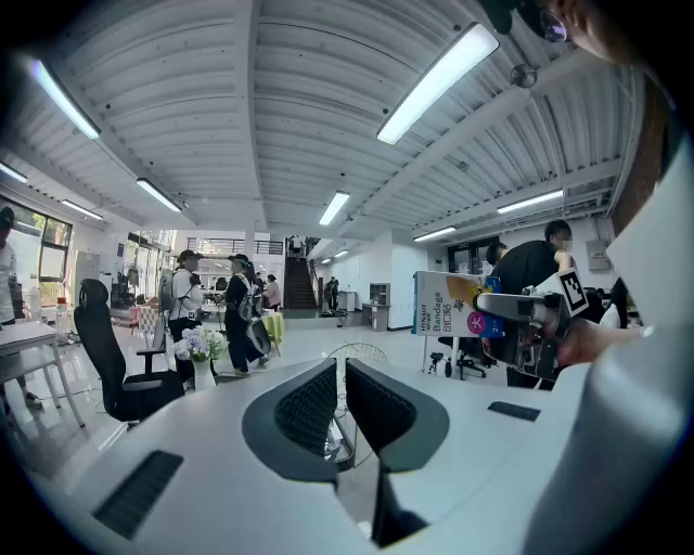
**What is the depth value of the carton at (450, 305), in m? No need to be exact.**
about 0.20 meters

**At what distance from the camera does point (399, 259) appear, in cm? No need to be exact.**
about 437 centimeters

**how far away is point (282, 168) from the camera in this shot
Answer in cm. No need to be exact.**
about 203 centimeters

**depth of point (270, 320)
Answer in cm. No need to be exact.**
about 230 centimeters

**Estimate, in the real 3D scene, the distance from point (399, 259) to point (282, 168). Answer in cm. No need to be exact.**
about 355 centimeters

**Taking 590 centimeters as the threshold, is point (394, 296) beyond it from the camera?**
nope

